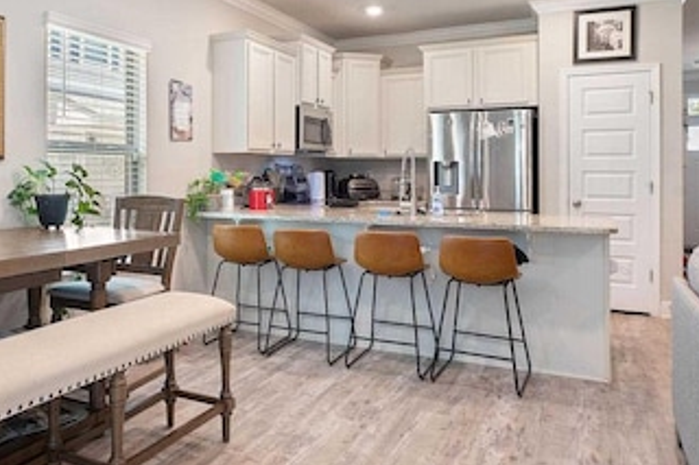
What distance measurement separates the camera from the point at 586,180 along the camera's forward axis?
5915 millimetres

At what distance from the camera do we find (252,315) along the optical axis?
4.88m

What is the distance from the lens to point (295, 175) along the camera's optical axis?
6.57m

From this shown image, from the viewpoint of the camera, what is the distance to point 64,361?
1.89m

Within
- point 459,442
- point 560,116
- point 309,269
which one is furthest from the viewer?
point 560,116

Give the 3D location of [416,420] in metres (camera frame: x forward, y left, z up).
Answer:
(3.35, -0.29, -0.92)

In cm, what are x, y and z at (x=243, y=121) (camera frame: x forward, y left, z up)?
(491, 88, 91)

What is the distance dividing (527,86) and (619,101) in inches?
30.2

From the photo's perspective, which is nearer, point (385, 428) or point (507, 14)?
point (385, 428)

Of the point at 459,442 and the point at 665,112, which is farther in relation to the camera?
the point at 665,112

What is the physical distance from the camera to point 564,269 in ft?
13.1

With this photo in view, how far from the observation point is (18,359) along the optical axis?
5.95 ft

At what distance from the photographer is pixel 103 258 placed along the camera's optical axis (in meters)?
2.45

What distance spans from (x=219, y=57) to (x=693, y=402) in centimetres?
381

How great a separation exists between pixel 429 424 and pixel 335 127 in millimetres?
3971

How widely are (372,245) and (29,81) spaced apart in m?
2.21

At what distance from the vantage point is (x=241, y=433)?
304cm

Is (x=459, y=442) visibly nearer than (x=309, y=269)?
Yes

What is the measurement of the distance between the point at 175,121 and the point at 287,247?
1361 mm

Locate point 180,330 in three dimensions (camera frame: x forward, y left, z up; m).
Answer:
(2.46, 0.69, -0.39)

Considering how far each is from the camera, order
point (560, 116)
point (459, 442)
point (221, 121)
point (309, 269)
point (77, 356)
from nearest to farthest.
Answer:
point (77, 356) → point (459, 442) → point (309, 269) → point (221, 121) → point (560, 116)

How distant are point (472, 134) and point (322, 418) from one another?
364 centimetres

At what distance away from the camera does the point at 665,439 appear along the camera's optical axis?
3.29 meters
